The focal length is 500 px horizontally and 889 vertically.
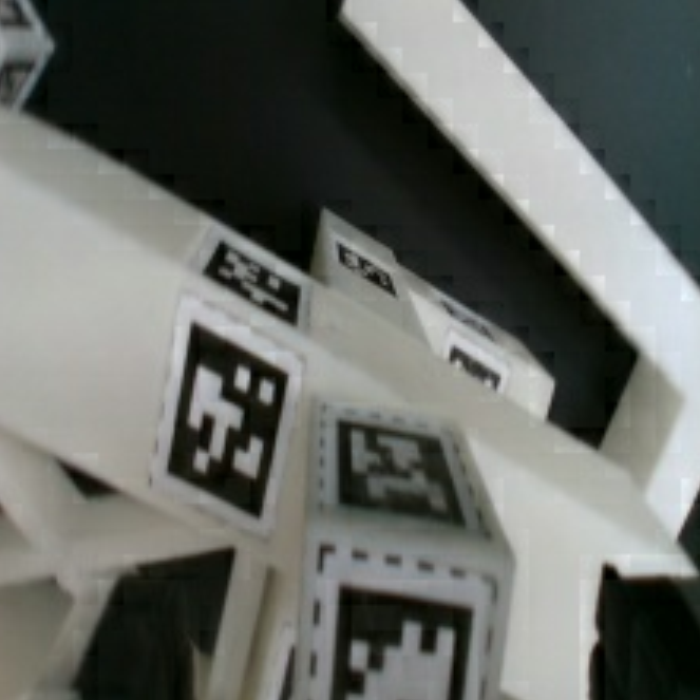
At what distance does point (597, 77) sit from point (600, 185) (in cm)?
3.7

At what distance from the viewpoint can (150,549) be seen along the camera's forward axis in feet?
0.40

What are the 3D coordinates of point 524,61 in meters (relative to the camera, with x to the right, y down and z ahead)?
(0.068, -0.063, 0.194)

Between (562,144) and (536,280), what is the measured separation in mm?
44

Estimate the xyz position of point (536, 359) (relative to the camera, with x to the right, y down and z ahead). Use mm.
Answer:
(80, 2, 214)

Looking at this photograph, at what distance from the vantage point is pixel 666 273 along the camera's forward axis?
183mm

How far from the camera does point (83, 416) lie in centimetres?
10.2

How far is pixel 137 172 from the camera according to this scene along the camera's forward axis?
0.621 feet

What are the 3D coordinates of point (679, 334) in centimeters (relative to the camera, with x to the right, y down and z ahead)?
(12.4, -0.3, 18.7)

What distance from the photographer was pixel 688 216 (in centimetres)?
20.9

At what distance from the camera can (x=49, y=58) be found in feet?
0.59

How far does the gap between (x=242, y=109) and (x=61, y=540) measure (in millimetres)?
107

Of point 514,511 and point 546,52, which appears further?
point 546,52

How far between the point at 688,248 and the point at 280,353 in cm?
19.4

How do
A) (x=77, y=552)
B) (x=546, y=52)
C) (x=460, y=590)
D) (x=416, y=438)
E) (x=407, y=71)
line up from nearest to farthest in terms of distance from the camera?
(x=460, y=590) < (x=416, y=438) < (x=77, y=552) < (x=407, y=71) < (x=546, y=52)

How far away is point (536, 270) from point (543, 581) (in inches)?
4.11

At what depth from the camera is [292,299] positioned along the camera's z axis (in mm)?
114

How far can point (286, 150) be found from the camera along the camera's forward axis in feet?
0.63

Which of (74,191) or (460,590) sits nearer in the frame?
(460,590)

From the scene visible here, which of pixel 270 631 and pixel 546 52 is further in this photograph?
pixel 546 52

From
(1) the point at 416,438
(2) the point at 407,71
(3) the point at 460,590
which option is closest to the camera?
(3) the point at 460,590

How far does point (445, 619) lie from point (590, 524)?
0.07 meters

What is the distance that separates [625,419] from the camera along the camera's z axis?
8.42 inches
